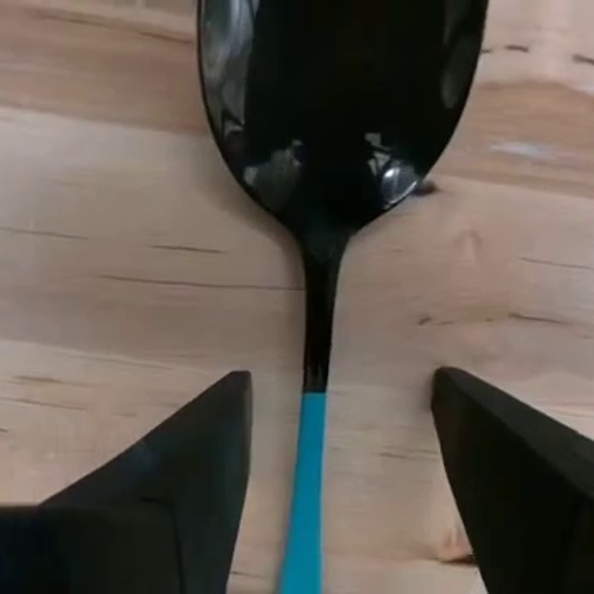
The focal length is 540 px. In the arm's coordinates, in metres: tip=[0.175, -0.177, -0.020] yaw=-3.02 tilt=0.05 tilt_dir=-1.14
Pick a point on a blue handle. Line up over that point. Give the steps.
Blue handle: pixel (307, 479)
Spot straight below the gripper: (345, 386)
Offset right in the image ≈ -0.008 m
Offset up in the image ≈ -0.020 m
Image right, in the arm's axes = (cos(yaw), sin(yaw)) = (cos(-3.02), sin(-3.02)) = (-0.993, -0.121)
Image up, in the arm's axes = (-sin(yaw), cos(yaw)) = (0.121, -0.993)
Move = offset right * image right + offset up * image up = -0.008 * (-0.993, -0.121) + (-0.020) * (0.121, -0.993) = (0.006, 0.021) m
Target = tip + move = (0.175, -0.177) + (0.006, 0.021) = (0.181, -0.156) m
Length of the move = sqrt(0.006^2 + 0.021^2) = 0.022 m
Already lined up (within 0.02 m)? 0.022 >= 0.02, so no
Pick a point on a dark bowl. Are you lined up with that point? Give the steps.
Dark bowl: pixel (342, 99)
Spot straight below the gripper: (345, 386)
Offset right in the image ≈ -0.002 m
Offset up in the image ≈ 0.055 m
Image right, in the arm's axes = (cos(yaw), sin(yaw)) = (cos(-3.02), sin(-3.02)) = (-0.993, -0.121)
Image up, in the arm's axes = (-sin(yaw), cos(yaw)) = (0.121, -0.993)
Move = offset right * image right + offset up * image up = -0.002 * (-0.993, -0.121) + 0.055 * (0.121, -0.993) = (0.009, -0.054) m
Target = tip + move = (0.175, -0.177) + (0.009, -0.054) = (0.184, -0.231) m
Length of the move = sqrt(0.009^2 + (-0.054)^2) = 0.055 m
Lined up (within 0.02 m)? 0.055 >= 0.02, so no
